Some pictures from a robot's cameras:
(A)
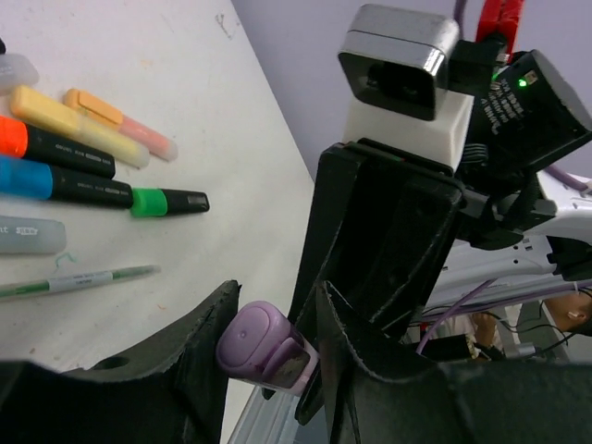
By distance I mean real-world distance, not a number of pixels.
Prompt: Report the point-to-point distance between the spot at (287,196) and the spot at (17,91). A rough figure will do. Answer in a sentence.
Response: From the spot at (287,196) to the spot at (17,91) it is 430 mm.

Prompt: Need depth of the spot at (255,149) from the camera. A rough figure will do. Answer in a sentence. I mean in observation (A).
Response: The spot at (255,149) has a depth from the camera of 589 mm.

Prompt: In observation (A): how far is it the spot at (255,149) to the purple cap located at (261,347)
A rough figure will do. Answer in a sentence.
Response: From the spot at (255,149) to the purple cap located at (261,347) it is 516 mm.

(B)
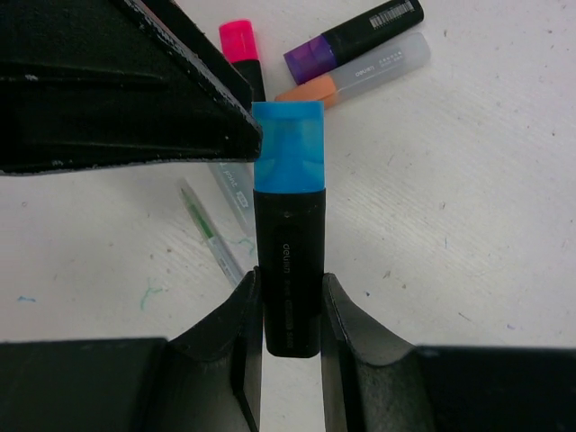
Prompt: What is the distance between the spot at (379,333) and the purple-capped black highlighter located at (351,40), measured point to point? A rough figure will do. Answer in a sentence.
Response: The estimated distance from the purple-capped black highlighter located at (351,40) to the spot at (379,333) is 234 mm.

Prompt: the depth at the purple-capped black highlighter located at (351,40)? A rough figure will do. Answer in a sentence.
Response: By my estimate, the purple-capped black highlighter located at (351,40) is 255 mm from the camera.

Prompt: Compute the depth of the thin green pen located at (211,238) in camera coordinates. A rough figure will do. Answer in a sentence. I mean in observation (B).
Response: Along the camera's viewing axis, the thin green pen located at (211,238) is 276 mm out.

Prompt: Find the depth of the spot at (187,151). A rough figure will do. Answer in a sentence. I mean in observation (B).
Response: The spot at (187,151) appears at a camera distance of 109 mm.

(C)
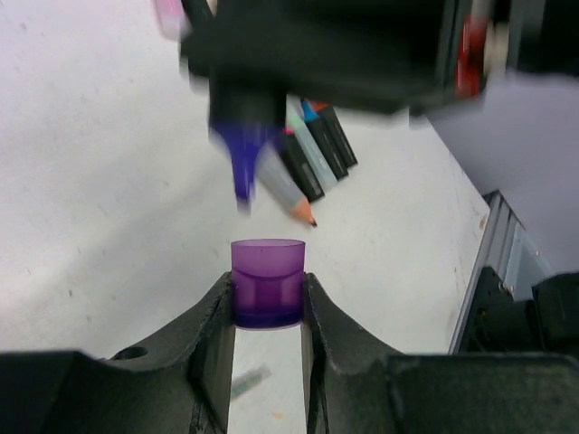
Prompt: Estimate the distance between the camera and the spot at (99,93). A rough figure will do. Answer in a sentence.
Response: Relative to the camera, the spot at (99,93) sits at a depth of 266 mm.

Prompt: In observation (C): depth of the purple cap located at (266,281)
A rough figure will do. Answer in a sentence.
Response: The camera is separated from the purple cap located at (266,281) by 125 mm.

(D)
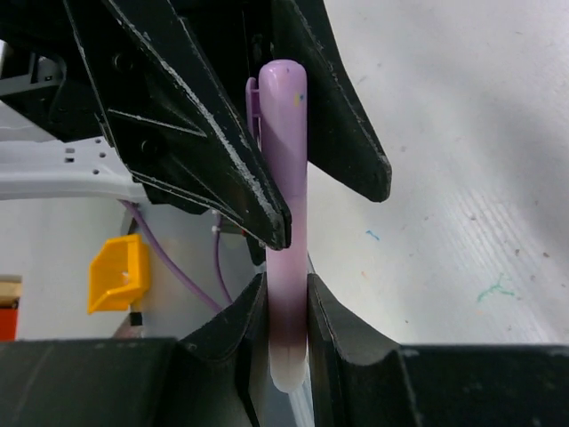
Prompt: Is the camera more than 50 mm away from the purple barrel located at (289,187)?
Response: yes

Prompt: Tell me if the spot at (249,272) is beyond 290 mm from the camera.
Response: yes

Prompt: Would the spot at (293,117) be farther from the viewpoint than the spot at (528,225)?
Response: no

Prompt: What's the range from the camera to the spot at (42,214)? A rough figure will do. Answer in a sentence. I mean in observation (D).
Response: The depth at the spot at (42,214) is 1905 mm.

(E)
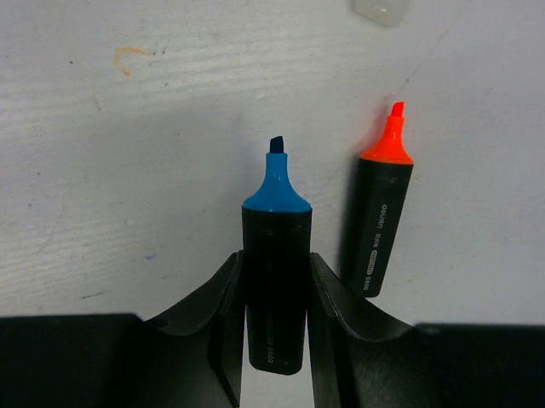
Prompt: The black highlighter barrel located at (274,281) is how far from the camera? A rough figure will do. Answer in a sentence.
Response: Seen from the camera, the black highlighter barrel located at (274,281) lies at a depth of 128 mm.

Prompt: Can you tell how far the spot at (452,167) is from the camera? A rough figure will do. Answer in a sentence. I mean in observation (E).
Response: The depth at the spot at (452,167) is 183 mm.

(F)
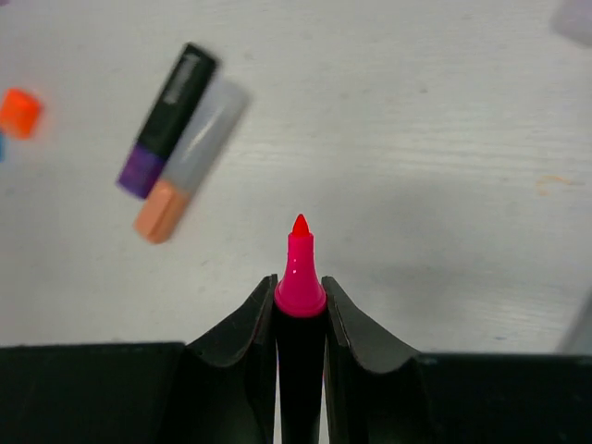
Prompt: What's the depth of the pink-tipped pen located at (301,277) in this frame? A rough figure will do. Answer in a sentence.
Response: Along the camera's viewing axis, the pink-tipped pen located at (301,277) is 113 mm out.

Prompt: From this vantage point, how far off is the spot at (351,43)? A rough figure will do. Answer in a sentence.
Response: Looking through the camera, the spot at (351,43) is about 211 mm away.

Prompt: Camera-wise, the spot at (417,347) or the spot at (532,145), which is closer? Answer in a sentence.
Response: Checking the spot at (417,347) against the spot at (532,145), the one with less depth is the spot at (532,145).

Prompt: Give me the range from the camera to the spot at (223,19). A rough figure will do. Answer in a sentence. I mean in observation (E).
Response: The spot at (223,19) sits 139 mm from the camera.

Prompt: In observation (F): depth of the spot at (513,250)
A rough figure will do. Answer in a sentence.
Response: The distance between the lens and the spot at (513,250) is 195 mm.

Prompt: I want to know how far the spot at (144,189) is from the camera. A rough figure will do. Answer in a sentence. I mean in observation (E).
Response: From where the picture was taken, the spot at (144,189) is about 150 mm away.

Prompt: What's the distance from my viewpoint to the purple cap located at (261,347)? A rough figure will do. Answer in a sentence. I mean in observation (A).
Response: The depth of the purple cap located at (261,347) is 102 mm.

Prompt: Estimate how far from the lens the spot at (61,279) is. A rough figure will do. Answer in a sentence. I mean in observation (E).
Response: The range from the camera to the spot at (61,279) is 152 mm.

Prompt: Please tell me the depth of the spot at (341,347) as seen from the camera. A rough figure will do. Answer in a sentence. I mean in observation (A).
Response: The spot at (341,347) appears at a camera distance of 83 mm.

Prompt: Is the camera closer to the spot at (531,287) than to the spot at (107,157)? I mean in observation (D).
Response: yes

